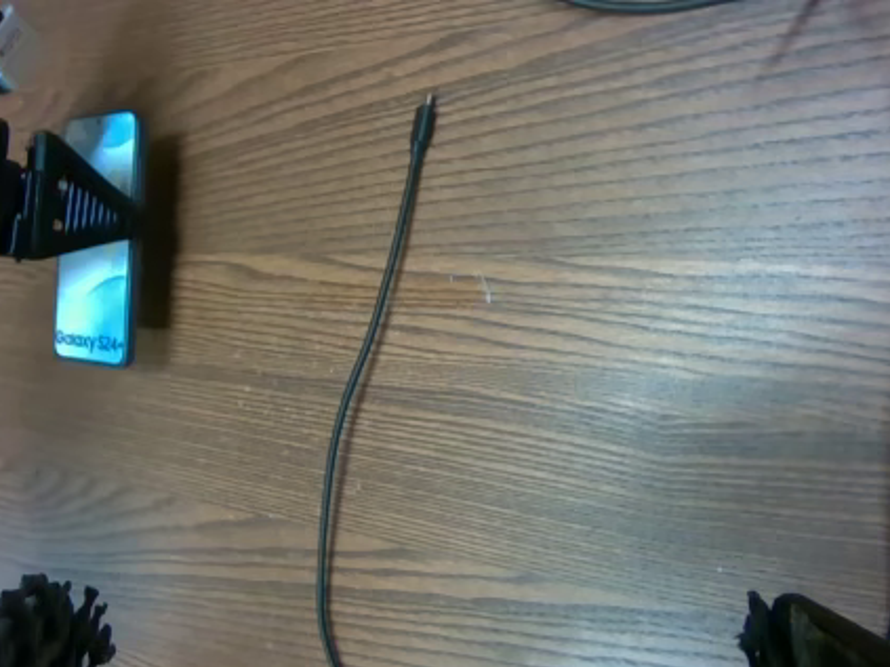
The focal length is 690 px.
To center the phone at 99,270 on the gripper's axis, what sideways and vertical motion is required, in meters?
Move the gripper 0.212 m to the left and 0.046 m down.

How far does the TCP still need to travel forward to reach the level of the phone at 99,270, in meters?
About 0.343 m.

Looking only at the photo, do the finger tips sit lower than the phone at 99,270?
Yes.

